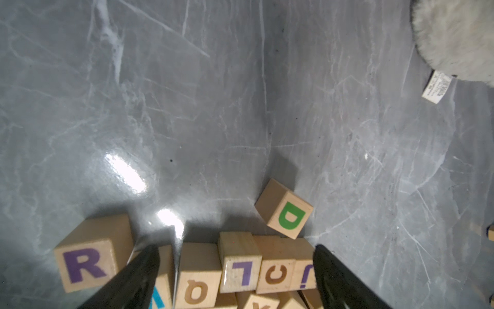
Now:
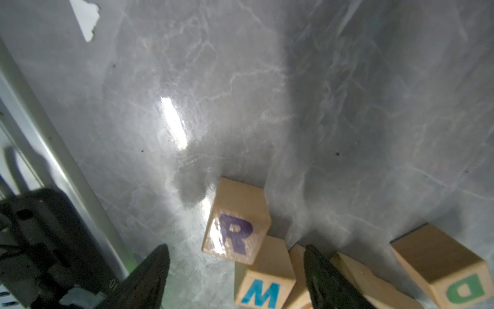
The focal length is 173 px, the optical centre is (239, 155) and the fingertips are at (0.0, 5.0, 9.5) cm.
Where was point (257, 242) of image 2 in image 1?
[110, 260]
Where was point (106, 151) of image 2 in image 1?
out of view
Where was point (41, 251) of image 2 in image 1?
out of view
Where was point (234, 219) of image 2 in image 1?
[77, 252]
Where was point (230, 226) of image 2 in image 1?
[77, 259]
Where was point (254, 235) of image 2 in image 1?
[103, 256]
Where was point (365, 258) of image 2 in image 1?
[246, 225]
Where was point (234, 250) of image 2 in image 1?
[94, 277]
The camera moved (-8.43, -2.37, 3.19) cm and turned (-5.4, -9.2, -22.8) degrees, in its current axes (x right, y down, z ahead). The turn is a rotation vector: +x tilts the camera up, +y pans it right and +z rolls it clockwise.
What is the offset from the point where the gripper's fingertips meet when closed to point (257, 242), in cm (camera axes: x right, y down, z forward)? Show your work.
Match in image 1: (110, 260)
Lens distortion: small
Corrected for the turn = (110, 260) rotated by (5.4, 9.2, 22.8) degrees = (130, 185)
Parallax in x = 130 - 257 = -127 px
Pixels from centre = 130 - 239 = -109 px
Depth = (focal length * move right - pixels from centre * move ahead) / parallax = (173 * (-8.43) - (-109) * 3.19) / (-127) = (-1458.39 - (-347.71)) / (-127) = -1110.68 / (-127) = 8.7 cm
Right of the camera: about 0.9 cm
Down from the camera: about 4.1 cm
Offset = (right, down, depth) - fingertips = (0.9, 4.1, 8.7) - (0.0, 5.0, 9.5) = (0.9, -0.9, -0.8) cm
Between the fingers? maybe
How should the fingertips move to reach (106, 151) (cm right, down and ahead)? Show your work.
Match in image 1: out of view, so can't triangulate
Depth: about 10.4 cm
Right of the camera = (x - centre x) * depth / focal length = (106 - 239) * 10.4 / 173 = -8.0 cm
Down from the camera = (y - centre y) * depth / focal length = (151 - 155) * 10.4 / 173 = -0.2 cm
Offset = (right, down, depth) - fingertips = (-8.0, -0.2, 10.4) - (0.0, 5.0, 9.5) = (-8.0, -5.2, 0.9) cm
Between the fingers? no
